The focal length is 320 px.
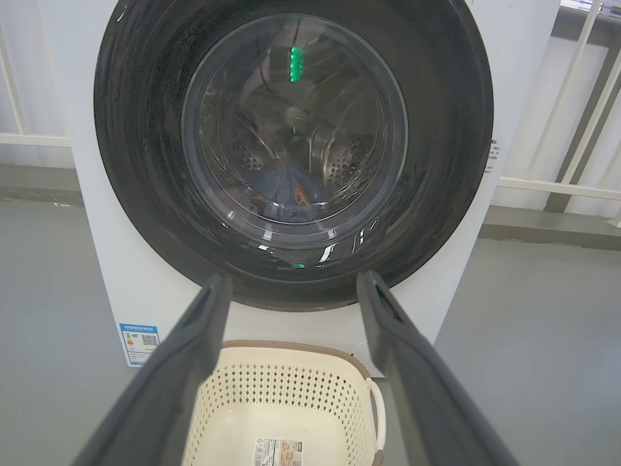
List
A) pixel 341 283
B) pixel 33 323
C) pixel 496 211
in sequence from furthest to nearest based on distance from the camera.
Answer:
pixel 496 211, pixel 33 323, pixel 341 283

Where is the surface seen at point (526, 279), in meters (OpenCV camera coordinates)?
(0.697, 0.150, 1.037)

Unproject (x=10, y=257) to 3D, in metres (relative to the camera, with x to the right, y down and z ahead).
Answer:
(-0.858, 0.072, 0.860)

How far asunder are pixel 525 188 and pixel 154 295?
4.931 ft

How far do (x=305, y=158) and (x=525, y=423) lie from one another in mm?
626

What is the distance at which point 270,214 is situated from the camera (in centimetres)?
48.8

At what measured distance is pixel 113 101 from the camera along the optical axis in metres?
0.33

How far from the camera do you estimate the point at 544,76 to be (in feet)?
3.80

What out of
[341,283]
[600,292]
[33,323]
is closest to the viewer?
[341,283]

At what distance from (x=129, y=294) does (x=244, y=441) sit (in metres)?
0.31

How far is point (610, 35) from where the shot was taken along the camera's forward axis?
1.08 m

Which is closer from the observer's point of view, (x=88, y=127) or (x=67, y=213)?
(x=88, y=127)

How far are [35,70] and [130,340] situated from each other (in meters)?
1.00

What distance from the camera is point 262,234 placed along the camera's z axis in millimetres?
489

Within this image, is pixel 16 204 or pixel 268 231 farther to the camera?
pixel 16 204

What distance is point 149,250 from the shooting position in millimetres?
469

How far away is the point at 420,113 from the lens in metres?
0.38

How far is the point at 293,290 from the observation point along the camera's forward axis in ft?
1.56

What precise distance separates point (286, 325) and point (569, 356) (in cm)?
69.1

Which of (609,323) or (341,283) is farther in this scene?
(609,323)

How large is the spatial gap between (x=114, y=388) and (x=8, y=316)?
0.36 meters

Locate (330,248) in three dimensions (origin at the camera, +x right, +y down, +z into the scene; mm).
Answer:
(29, 23, 478)

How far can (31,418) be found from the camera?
51.1 centimetres
